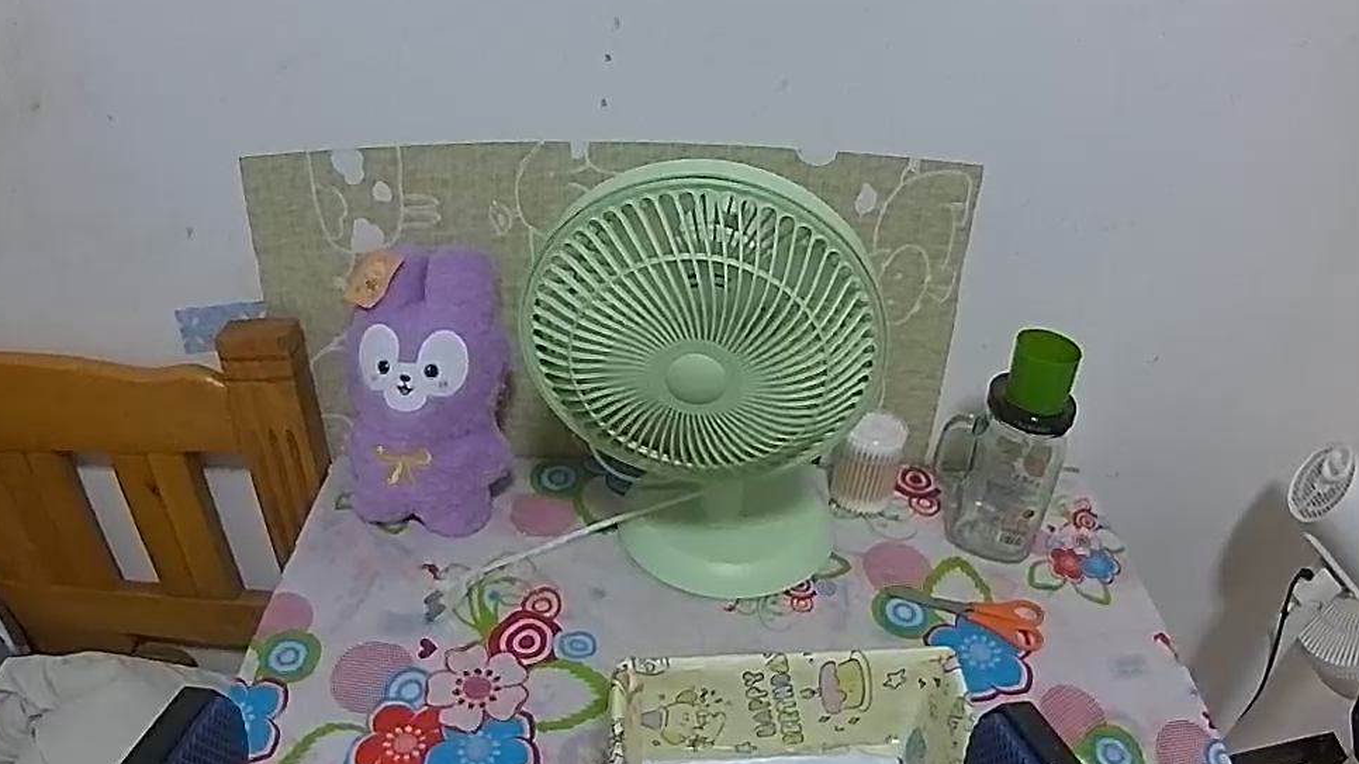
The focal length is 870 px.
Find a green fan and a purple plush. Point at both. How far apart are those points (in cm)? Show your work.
Green fan: at (704, 331), depth ≈ 46.3 cm
Purple plush: at (431, 356), depth ≈ 64.6 cm
Gap across the image ≈ 18.5 cm
Depth gap = 64.6 − 46.3 = 18.3 cm
Straight-line distance = √(gap across the image² + depth gap²) = √(18.5² + 18.3²) = 26.0 cm
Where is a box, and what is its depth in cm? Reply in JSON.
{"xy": [688, 718], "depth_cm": 47.8}
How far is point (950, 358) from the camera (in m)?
0.719
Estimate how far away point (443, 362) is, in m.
0.646
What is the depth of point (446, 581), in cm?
65.3
